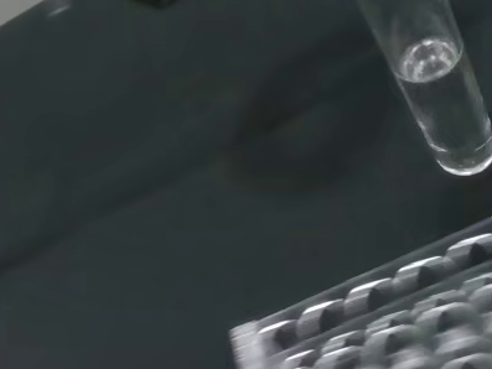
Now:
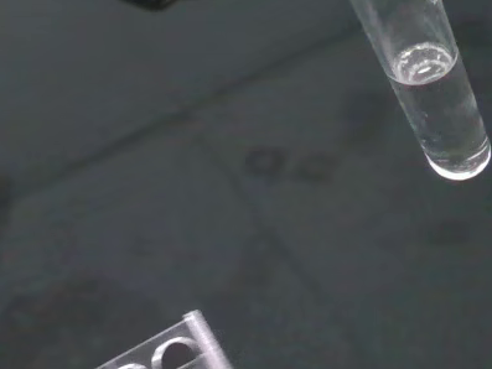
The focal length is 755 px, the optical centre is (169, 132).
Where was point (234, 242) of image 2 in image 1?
out of view
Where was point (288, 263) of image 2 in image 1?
out of view
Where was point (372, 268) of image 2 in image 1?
out of view
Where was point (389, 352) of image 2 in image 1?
out of view
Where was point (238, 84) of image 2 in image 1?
out of view
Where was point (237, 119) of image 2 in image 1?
out of view
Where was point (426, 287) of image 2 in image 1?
out of view
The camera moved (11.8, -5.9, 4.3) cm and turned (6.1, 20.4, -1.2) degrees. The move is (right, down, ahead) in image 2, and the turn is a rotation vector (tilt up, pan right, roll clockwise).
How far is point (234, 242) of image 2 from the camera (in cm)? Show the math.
Match in image 1: out of view, so can't triangulate
Depth ≈ 45.2 cm
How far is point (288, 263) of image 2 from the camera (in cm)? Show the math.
Match in image 1: out of view, so can't triangulate
Depth ≈ 43.4 cm
